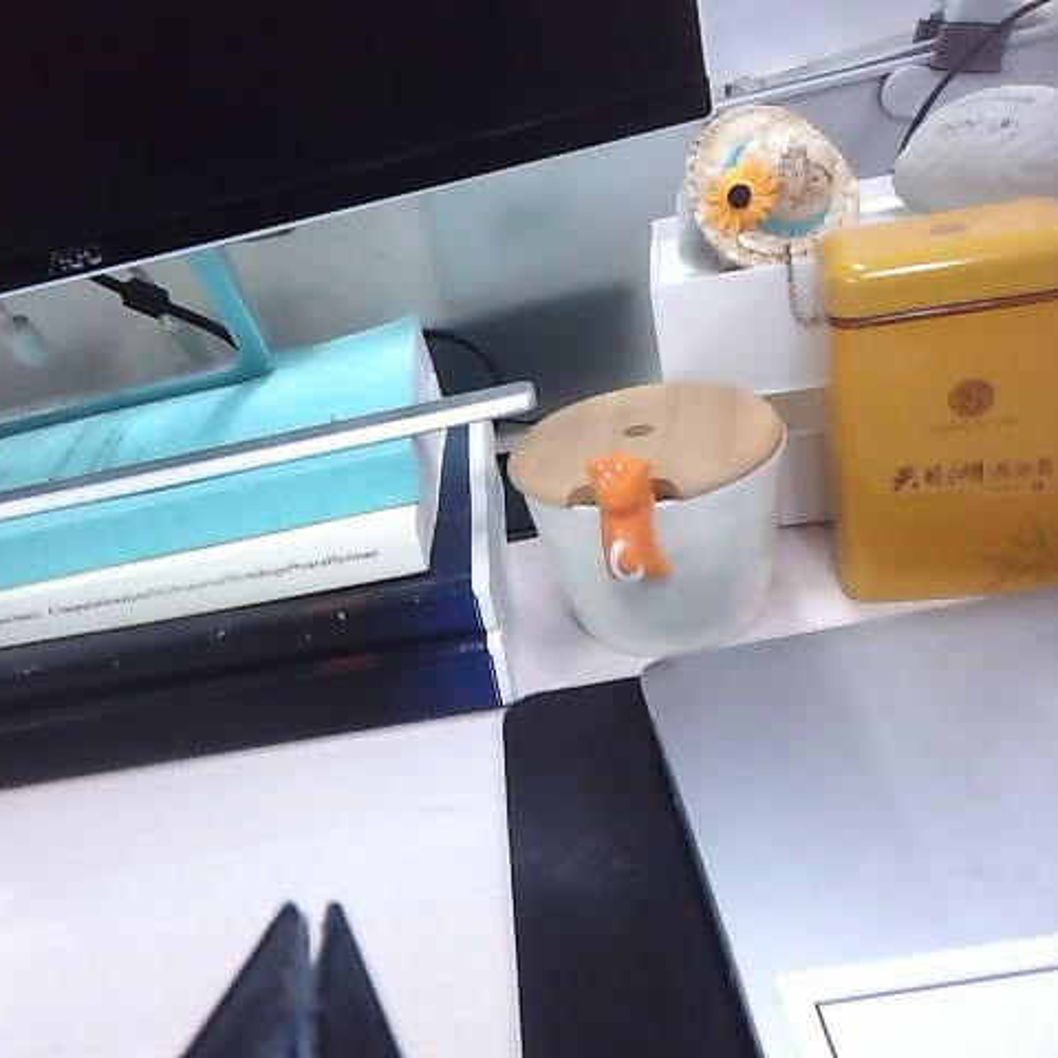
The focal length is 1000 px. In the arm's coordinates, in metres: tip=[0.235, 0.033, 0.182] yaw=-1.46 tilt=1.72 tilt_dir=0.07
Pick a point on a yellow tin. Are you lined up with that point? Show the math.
Yellow tin: pixel (964, 395)
Going straight down, the gripper lands: below the image
Gap right in the image ≈ 0.183 m
Gap up in the image ≈ 0.266 m
Image right, in the arm's axes = (cos(yaw), sin(yaw)) = (cos(-1.46), sin(-1.46)) = (0.111, -0.994)
Image up, in the arm's axes = (-sin(yaw), cos(yaw)) = (0.994, 0.111)
Move = gap right × image right + gap up × image up = 0.183 × (0.111, -0.994) + 0.266 × (0.994, 0.111) = (0.285, -0.152) m
Goal = tip + move = (0.235, 0.033) + (0.285, -0.152) = (0.520, -0.119) m
Length of the move = √(0.285² + (-0.152)²) = 0.323 m
Lined up (within 0.02 m)? 0.323 ≥ 0.02, so no
